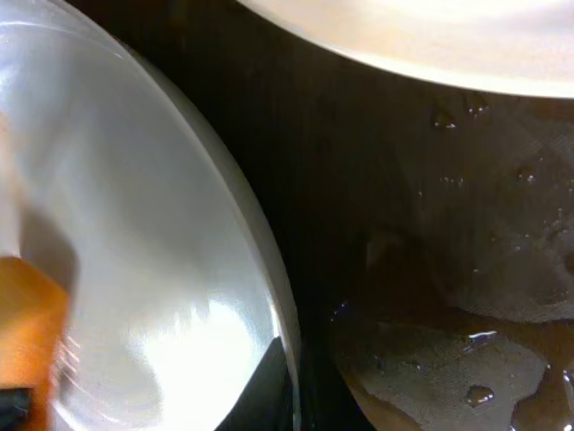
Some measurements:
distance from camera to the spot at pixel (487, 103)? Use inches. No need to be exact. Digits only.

3

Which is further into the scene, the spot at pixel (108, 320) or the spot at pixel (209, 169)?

spot at pixel (108, 320)

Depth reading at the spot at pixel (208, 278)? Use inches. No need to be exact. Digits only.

4

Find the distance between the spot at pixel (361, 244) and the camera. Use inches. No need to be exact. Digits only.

3

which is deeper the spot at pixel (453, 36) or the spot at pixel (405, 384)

spot at pixel (405, 384)

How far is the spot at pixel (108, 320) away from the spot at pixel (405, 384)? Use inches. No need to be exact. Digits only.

4

